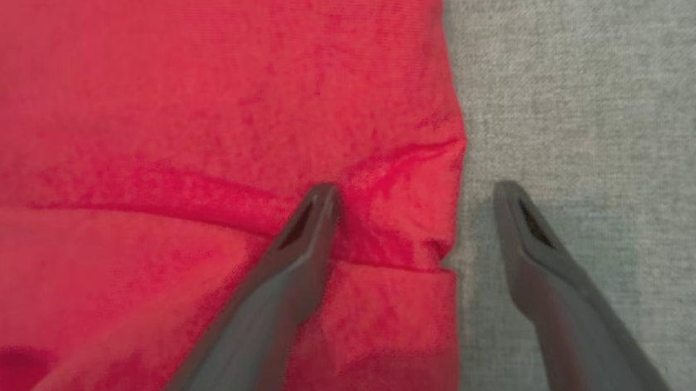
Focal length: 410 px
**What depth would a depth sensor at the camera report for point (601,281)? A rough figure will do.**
88 mm

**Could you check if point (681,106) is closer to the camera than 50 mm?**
nope

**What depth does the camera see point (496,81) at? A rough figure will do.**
98 mm

